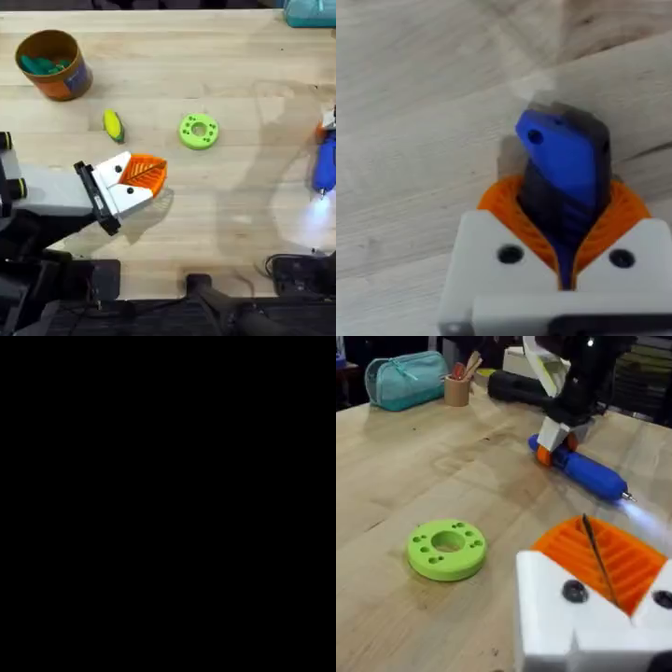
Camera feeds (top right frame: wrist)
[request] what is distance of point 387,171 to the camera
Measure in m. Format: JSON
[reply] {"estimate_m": 0.217}
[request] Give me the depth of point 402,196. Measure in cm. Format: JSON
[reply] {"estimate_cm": 22.5}
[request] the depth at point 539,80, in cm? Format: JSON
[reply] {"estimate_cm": 17.6}
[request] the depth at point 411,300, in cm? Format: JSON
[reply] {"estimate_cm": 27.0}
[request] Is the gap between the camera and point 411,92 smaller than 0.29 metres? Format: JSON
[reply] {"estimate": true}
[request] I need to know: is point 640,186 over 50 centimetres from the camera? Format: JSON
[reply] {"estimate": false}
